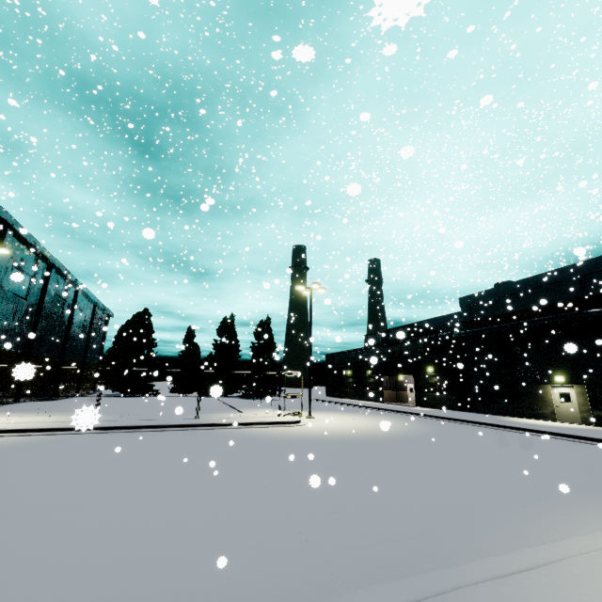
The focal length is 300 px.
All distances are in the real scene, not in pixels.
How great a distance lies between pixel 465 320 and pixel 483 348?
10.5 ft

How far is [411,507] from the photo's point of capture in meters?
6.61

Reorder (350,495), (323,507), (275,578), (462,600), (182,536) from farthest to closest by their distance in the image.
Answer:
(350,495) > (323,507) > (182,536) > (275,578) > (462,600)

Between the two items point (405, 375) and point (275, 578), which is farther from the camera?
point (405, 375)

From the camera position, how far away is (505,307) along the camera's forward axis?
26.3 metres

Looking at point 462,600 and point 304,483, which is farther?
point 304,483

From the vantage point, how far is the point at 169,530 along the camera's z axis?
5.42 m

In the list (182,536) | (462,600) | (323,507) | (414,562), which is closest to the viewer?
(462,600)

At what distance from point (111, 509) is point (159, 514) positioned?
114cm

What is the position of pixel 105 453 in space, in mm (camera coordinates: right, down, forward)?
(-7067, 5534, 10898)

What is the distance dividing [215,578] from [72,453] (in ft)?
32.4

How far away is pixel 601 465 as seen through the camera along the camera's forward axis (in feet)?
34.6

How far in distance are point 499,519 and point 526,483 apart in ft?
11.0

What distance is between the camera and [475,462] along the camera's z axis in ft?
34.8

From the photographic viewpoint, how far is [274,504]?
6.63m

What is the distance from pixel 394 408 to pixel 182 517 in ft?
89.3

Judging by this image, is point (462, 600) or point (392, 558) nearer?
point (462, 600)

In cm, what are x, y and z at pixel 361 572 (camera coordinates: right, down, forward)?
(87, 388, 430)

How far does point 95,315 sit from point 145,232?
60199 mm

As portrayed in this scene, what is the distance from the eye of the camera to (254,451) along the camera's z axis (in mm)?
11602

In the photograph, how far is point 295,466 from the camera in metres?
9.74

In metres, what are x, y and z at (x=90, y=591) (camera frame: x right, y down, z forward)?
(-2.66, 3.68, 3.81)

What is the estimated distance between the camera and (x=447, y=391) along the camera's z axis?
3061 cm
